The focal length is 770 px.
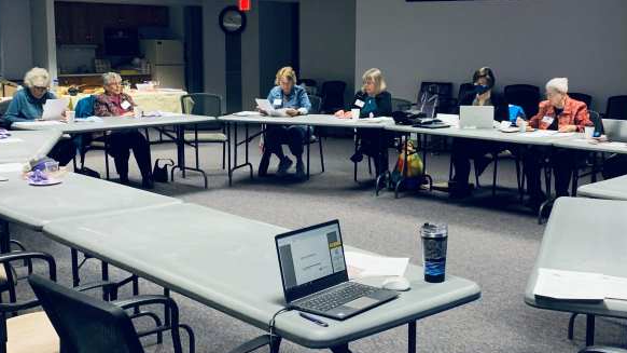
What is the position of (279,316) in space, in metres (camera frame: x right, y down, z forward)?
(-0.10, 0.41, 2.26)

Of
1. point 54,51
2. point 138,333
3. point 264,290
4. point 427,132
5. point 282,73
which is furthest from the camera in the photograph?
point 54,51

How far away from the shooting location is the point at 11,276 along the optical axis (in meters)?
3.16

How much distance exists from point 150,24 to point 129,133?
349 inches

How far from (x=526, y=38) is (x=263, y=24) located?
6185mm

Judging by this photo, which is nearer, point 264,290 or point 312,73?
point 264,290

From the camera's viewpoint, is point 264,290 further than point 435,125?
No

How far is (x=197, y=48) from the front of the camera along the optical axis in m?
16.5

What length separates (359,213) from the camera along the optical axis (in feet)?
22.9

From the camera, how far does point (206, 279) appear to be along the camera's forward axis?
2.62 m

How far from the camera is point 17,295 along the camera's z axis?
4.61 metres

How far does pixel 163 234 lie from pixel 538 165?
478 cm

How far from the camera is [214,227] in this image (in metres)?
3.36

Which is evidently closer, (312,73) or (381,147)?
(381,147)

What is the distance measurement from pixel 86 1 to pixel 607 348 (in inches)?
572

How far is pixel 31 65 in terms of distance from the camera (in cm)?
1479

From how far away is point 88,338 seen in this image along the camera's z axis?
2051mm

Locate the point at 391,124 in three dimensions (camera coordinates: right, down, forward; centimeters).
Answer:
(78, -52, 765)

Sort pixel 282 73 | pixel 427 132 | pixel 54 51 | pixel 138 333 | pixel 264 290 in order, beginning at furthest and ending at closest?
1. pixel 54 51
2. pixel 282 73
3. pixel 427 132
4. pixel 264 290
5. pixel 138 333

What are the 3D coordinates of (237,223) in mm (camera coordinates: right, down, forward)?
(-334, 210, 3428)

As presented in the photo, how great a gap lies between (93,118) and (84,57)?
8328mm

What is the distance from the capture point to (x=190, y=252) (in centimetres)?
295

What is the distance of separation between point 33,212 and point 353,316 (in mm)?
2021
